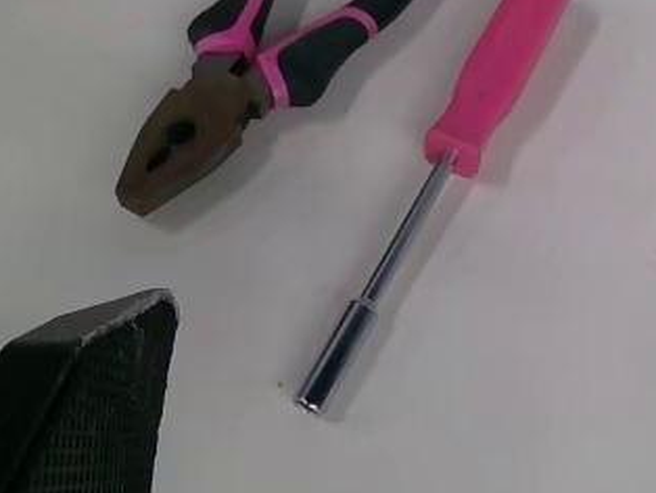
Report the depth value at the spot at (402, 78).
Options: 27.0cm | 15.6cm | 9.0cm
27.0cm
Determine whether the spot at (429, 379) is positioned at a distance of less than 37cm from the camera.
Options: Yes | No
Yes
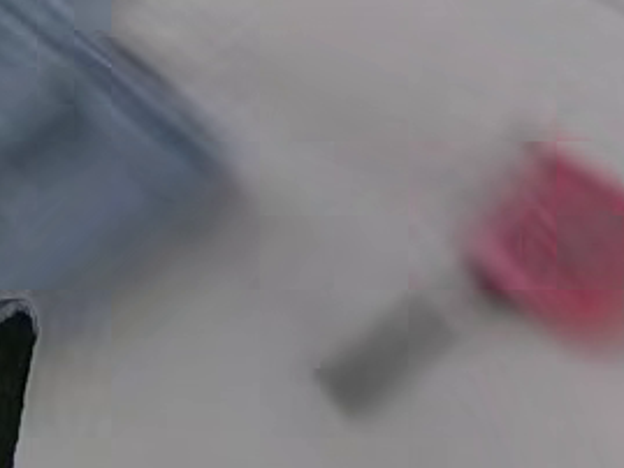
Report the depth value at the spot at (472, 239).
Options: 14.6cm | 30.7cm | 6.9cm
30.7cm
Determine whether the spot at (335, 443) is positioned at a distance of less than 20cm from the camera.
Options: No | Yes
No
